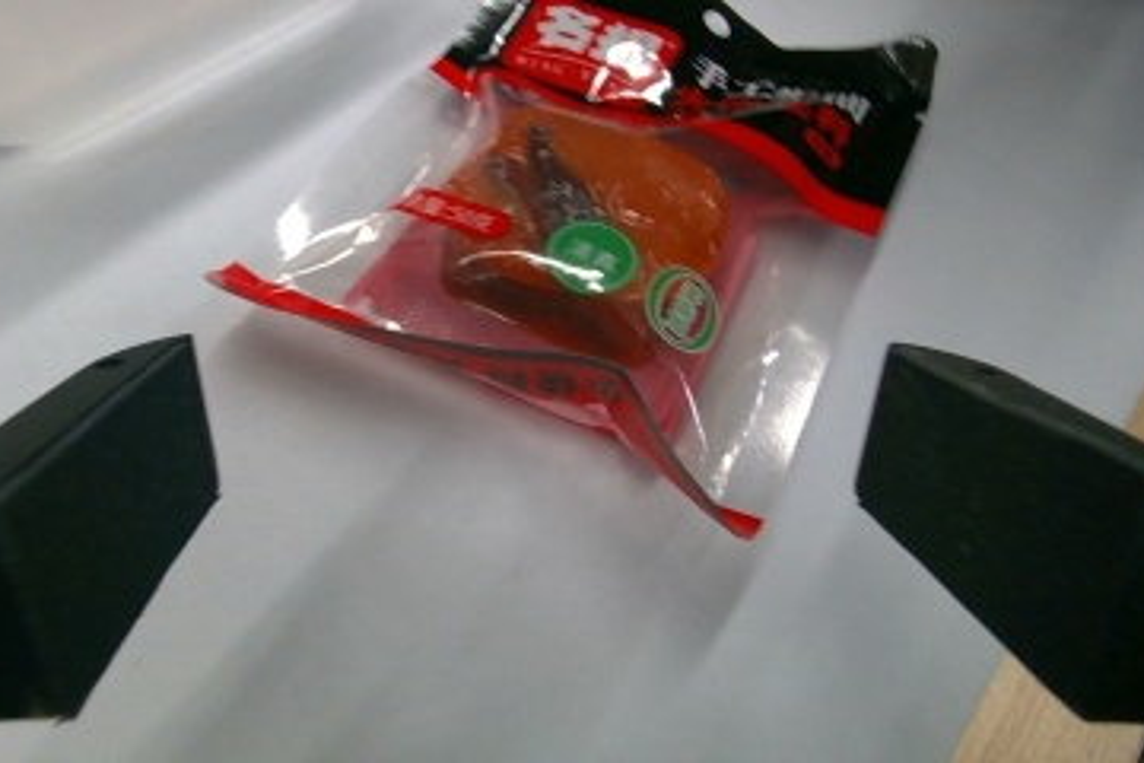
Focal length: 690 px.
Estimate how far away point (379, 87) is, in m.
0.190
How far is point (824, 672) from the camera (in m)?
0.116
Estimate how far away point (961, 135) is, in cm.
18.3
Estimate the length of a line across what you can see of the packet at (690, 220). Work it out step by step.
True span ~ 12.4 cm
Edge pixels: (411, 85), (846, 295)
Span in pixels = sqrt((846 - 411)**2 + (295 - 85)**2) = 483 px
